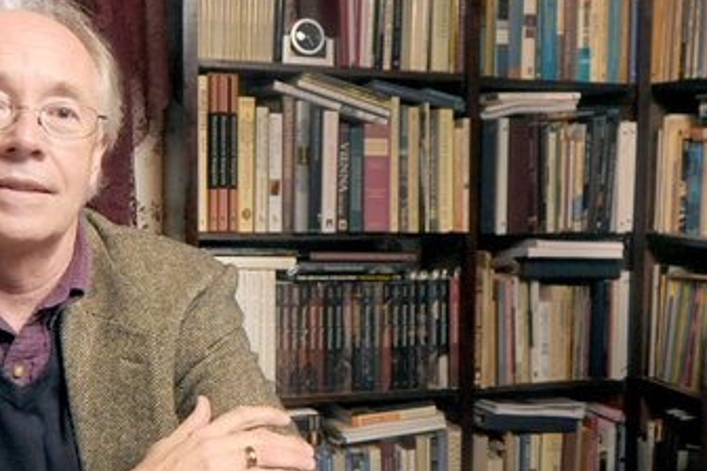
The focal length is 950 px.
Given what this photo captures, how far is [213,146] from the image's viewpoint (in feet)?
7.49

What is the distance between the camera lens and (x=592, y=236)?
9.05 ft

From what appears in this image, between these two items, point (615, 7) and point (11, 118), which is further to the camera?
point (615, 7)

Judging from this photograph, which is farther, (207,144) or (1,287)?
(207,144)

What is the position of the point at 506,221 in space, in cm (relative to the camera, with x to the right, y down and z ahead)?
(40, -4, 259)

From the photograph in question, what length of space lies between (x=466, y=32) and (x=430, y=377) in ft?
2.97

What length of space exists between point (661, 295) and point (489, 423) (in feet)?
1.96

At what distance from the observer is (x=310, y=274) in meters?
2.44

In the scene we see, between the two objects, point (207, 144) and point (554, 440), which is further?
point (554, 440)

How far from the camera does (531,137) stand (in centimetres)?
260

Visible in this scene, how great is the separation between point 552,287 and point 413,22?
2.74ft

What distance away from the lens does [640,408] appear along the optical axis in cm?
275

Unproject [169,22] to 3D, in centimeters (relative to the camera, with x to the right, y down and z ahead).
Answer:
(-46, -54, 234)

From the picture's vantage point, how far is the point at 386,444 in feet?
8.19

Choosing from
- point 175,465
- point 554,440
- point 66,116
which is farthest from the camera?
point 554,440

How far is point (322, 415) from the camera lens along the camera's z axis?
2549 millimetres

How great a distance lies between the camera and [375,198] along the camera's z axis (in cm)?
244

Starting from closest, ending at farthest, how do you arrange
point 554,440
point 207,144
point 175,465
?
point 175,465 → point 207,144 → point 554,440

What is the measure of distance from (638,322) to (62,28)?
1.93 meters

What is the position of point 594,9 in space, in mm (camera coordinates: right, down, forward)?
(650, -617, 2654)

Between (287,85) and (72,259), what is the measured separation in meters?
1.13

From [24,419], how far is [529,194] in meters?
1.69

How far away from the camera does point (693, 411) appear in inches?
104
